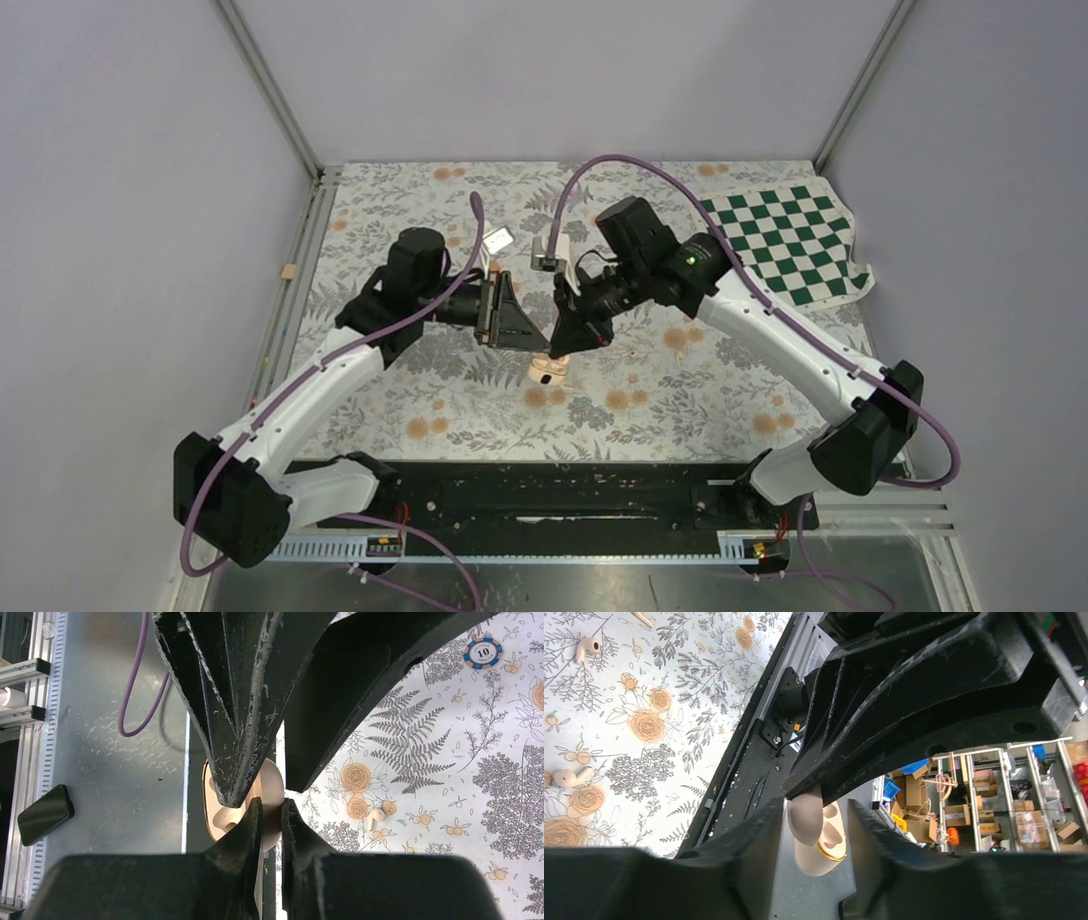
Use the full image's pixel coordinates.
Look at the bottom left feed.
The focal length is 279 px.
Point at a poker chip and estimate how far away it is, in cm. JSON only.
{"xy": [481, 651], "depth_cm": 33.8}
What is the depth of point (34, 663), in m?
0.605
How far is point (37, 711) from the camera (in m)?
0.595
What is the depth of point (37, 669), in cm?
60.2
